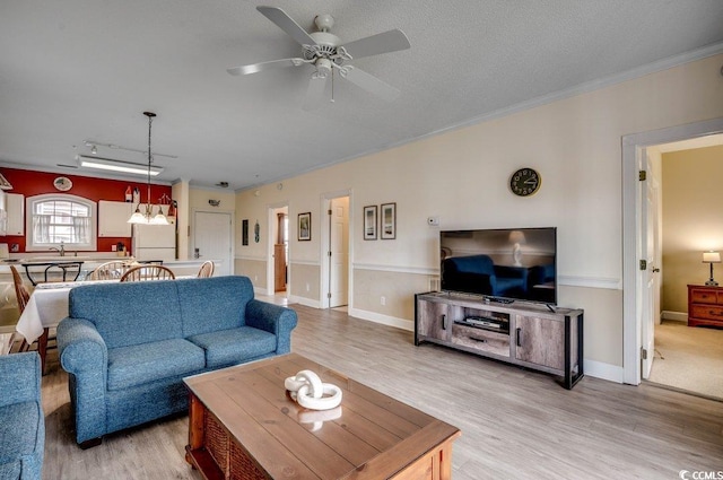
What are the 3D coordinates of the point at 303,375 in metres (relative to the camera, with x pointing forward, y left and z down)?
(1.61, 0.28, 0.65)

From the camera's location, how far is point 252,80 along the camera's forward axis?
303 cm

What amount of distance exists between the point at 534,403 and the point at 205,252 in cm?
791

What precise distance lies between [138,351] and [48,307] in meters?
1.32

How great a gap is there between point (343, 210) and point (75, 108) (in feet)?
13.2

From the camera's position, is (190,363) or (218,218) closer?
(190,363)

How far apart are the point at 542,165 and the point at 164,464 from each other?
3856mm

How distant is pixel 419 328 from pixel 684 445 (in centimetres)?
228

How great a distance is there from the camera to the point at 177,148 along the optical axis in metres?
5.16

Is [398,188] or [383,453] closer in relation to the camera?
[383,453]

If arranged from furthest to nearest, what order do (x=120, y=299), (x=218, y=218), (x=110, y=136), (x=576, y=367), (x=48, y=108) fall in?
(x=218, y=218), (x=110, y=136), (x=48, y=108), (x=576, y=367), (x=120, y=299)

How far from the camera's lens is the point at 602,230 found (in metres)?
3.03

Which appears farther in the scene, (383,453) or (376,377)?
(376,377)

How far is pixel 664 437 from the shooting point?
2074 millimetres

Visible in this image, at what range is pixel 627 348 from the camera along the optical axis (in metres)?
2.87

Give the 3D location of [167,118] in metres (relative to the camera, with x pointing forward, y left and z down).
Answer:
(3.93, 2.27, -1.43)

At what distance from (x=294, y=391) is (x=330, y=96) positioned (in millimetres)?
2793

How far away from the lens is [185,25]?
2.25m

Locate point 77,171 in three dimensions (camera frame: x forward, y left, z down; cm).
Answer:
(665, 565, -137)

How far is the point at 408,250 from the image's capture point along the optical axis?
470 cm

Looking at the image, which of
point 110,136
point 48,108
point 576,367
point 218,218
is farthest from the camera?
point 218,218

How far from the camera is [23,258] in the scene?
6.07 meters

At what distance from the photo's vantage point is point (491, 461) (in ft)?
6.14
